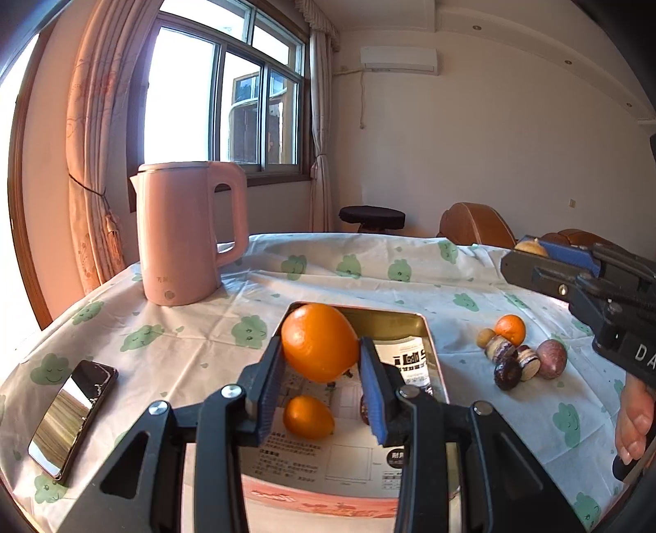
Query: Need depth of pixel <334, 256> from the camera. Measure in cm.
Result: 44.5
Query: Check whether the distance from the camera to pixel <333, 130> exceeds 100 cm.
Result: Yes.
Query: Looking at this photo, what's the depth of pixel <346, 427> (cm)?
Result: 17.8
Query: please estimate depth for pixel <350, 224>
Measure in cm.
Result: 242.3
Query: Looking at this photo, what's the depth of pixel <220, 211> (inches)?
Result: 51.6
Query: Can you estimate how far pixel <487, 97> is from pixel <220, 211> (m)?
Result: 2.672
